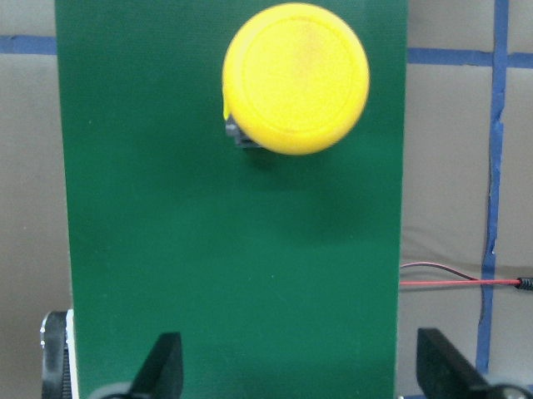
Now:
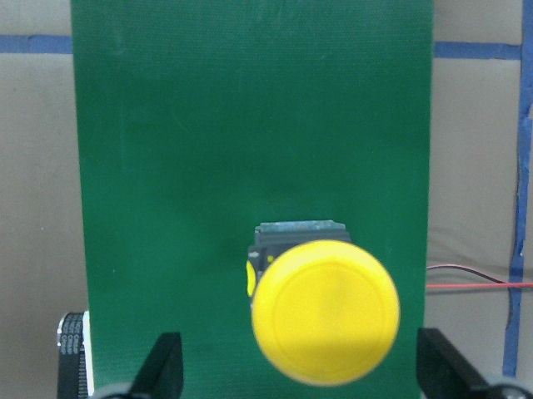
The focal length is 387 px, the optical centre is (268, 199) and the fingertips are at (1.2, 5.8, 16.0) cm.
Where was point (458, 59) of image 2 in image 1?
[433, 65]
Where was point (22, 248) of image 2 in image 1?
[5, 248]
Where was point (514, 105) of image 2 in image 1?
[486, 109]
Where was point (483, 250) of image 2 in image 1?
[456, 248]
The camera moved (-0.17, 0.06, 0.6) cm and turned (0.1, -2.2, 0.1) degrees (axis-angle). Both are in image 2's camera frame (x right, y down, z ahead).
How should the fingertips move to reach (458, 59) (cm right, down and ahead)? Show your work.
Match in image 1: (433, 65)
Lens distortion: small
With the camera's turn undone = (433, 65) rotated by (-0.1, 2.2, -0.1) degrees = (451, 63)
Disparity in x = 451 - 458 = -7 px, too small to triangulate
Estimated depth ≈ 24.0 cm
Right of the camera = (x - centre x) · depth / focal length = (458 - 268) · 24.0 / 387 = 11.8 cm
Down from the camera = (y - centre y) · depth / focal length = (59 - 199) · 24.0 / 387 = -8.7 cm
From the fingertips = (right, down, depth) - fingertips = (11.8, -8.7, 24.0) - (1.2, 5.8, 16.0) = (10.6, -14.5, 8.0) cm
Would closing now pinch that exact spot? no
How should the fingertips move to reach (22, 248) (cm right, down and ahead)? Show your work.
Match in image 1: (5, 248)
Lens distortion: small
With the camera's turn undone = (5, 248) rotated by (-0.1, 2.2, -0.1) degrees = (26, 248)
Disparity in x = 26 - 22 = 4 px, too small to triangulate
Estimated depth ≈ 23.2 cm
Right of the camera = (x - centre x) · depth / focal length = (22 - 268) · 23.2 / 387 = -14.7 cm
Down from the camera = (y - centre y) · depth / focal length = (248 - 199) · 23.2 / 387 = 2.9 cm
From the fingertips = (right, down, depth) - fingertips = (-14.7, 2.9, 23.2) - (1.2, 5.8, 16.0) = (-15.9, -2.9, 7.2) cm
Would closing now pinch that exact spot? no
